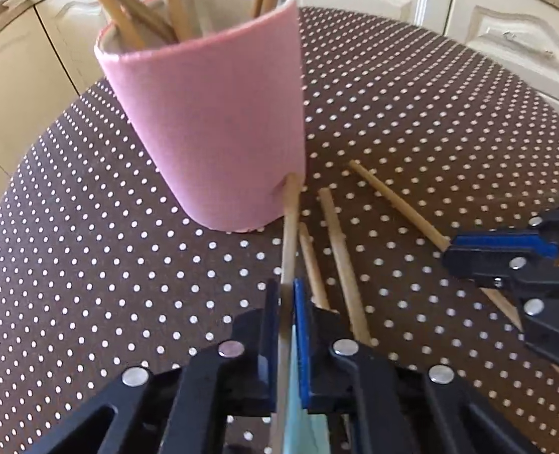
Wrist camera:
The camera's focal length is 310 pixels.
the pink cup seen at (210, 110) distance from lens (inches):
4.0
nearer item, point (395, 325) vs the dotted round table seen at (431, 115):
point (395, 325)
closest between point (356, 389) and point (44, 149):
point (356, 389)
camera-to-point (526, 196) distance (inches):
6.7
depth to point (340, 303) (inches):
5.9
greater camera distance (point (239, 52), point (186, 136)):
point (186, 136)
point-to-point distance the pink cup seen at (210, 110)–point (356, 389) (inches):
3.9
